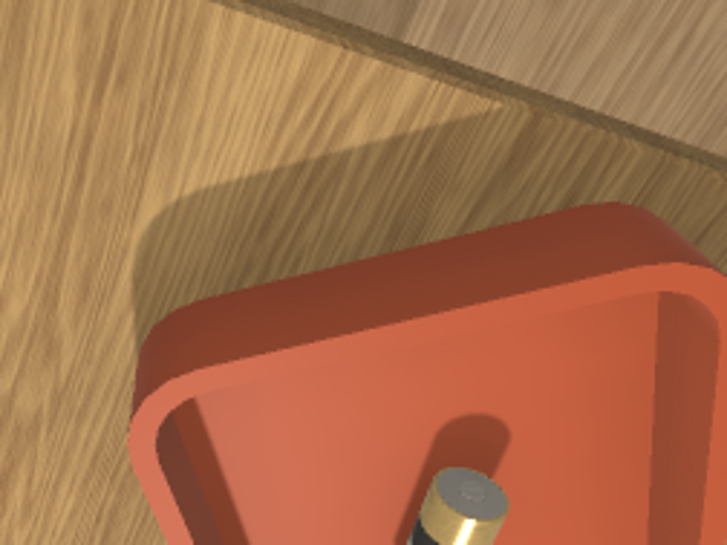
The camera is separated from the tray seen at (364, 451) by 27.1 cm.
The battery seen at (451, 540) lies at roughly 26.4 cm from the camera.
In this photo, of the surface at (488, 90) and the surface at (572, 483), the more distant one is the surface at (572, 483).
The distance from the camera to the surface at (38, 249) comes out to 21.7 cm.
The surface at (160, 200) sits 21.7 cm from the camera.
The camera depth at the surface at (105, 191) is 21.2 cm.
